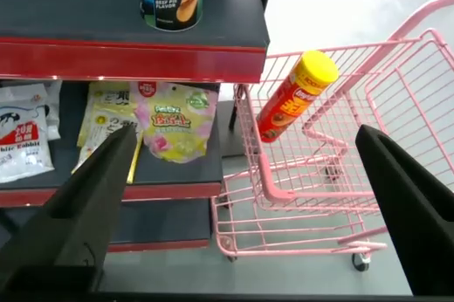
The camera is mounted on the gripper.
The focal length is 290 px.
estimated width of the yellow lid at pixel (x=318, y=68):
6.7 cm
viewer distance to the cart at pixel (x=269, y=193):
45.2 cm
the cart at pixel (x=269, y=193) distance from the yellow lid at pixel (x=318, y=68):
21.6 cm
